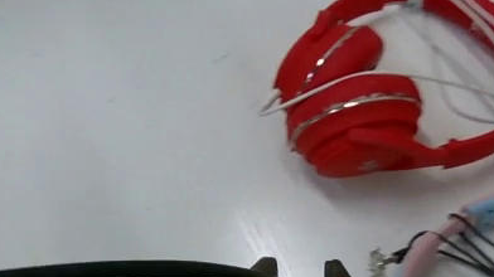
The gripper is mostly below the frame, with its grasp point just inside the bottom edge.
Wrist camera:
fingertip-to-red headphones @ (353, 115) lateral offset - Right by 2.6 centimeters
forward reach from the gripper tips to the red headphones - 15.7 centimeters
